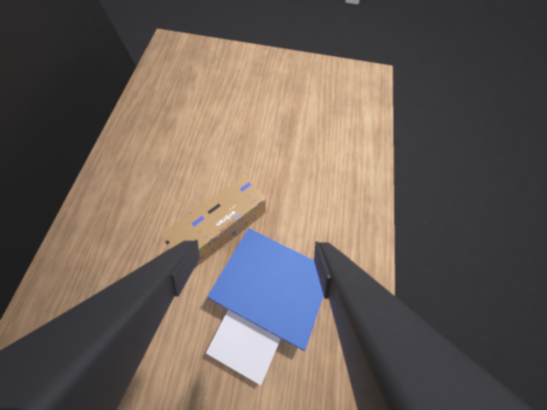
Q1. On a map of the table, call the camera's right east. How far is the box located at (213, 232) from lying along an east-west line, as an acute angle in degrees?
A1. 40°

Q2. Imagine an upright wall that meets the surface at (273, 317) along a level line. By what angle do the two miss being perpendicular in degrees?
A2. 12°

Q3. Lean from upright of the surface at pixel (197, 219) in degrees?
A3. 90°

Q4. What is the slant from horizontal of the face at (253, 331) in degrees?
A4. 0°

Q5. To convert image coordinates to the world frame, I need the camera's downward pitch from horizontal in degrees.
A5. 69°

